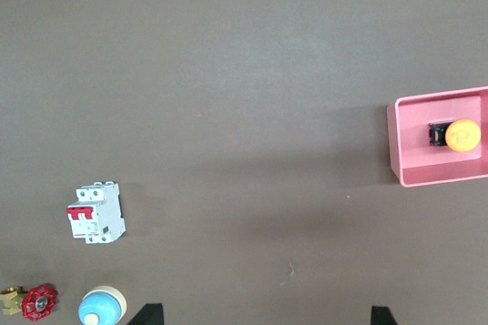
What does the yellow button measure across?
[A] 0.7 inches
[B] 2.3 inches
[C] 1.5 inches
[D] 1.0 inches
C
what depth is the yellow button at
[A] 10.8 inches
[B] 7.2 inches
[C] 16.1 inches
C
